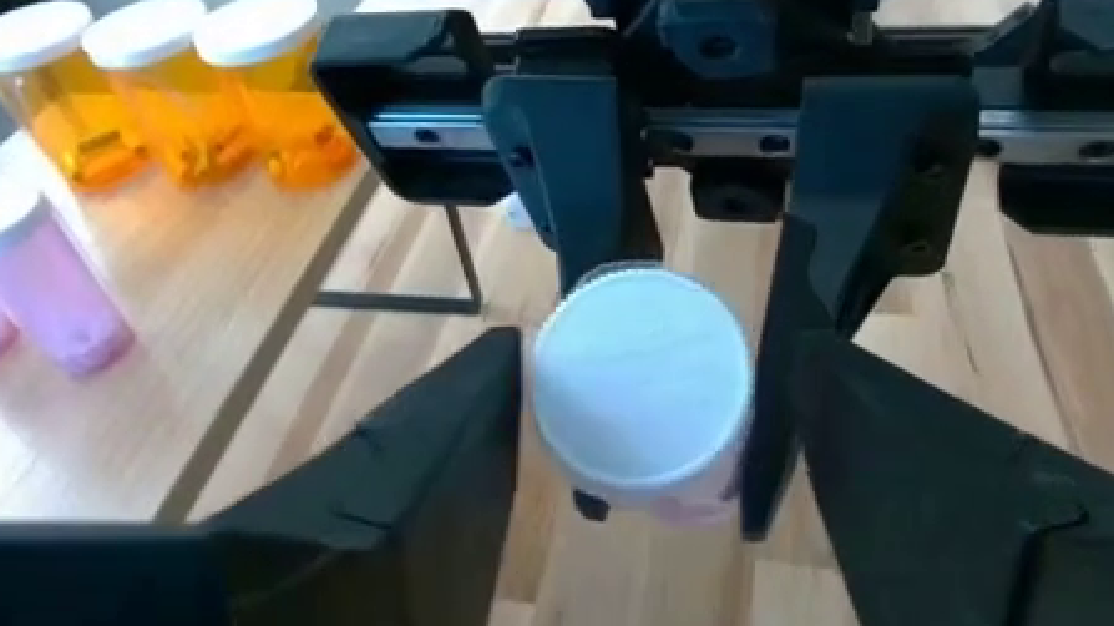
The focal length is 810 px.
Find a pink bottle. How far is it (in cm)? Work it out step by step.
Pixel: (6, 233)
Edges: (7, 308), (76, 247)
Size in pixels = sqrt((76 - 7)**2 + (308 - 247)**2) = 92 px
Physical size ~ 2.7 cm
Depth = focal length * physical size / size in pixels = 810 * 2.7 / 92 = 23.8 cm
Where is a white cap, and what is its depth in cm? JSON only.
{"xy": [23, 38], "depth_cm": 30.7}
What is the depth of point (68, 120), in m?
0.322
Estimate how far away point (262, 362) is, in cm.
26.3
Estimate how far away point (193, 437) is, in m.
0.237
